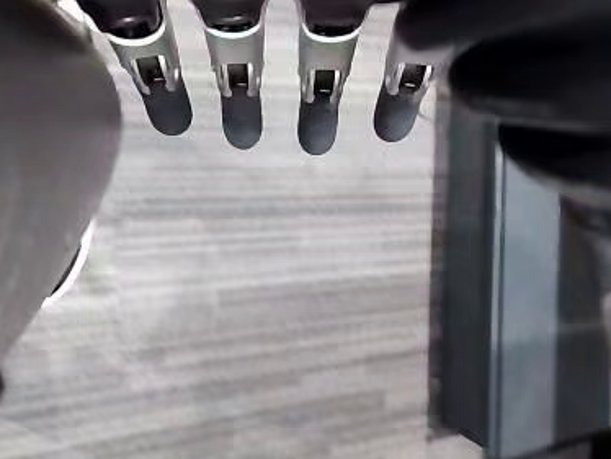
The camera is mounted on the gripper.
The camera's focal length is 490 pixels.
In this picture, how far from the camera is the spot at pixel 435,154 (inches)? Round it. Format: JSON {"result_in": 29}
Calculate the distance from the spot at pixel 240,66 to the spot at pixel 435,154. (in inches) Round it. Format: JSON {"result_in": 25}
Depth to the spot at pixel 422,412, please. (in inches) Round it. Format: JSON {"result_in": 30}
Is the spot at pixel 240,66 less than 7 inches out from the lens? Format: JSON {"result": true}
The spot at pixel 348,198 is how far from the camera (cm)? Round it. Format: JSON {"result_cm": 69}
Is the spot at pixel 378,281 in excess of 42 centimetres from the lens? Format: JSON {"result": true}
